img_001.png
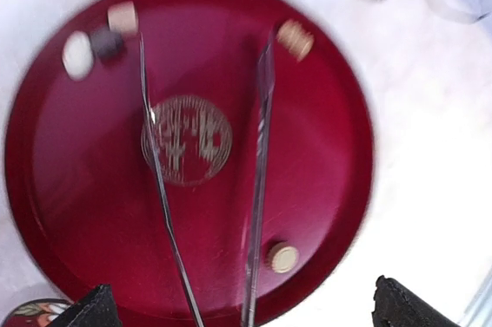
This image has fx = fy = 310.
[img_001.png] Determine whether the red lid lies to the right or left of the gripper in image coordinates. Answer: Left.
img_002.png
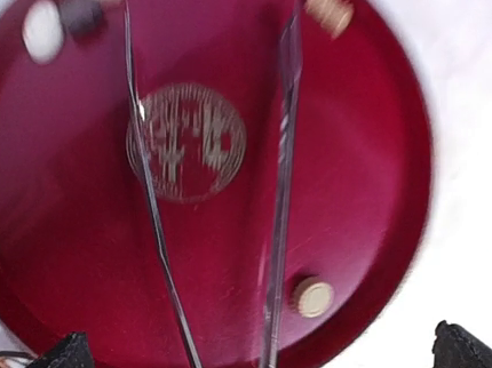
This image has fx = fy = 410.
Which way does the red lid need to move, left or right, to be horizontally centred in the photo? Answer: Right.
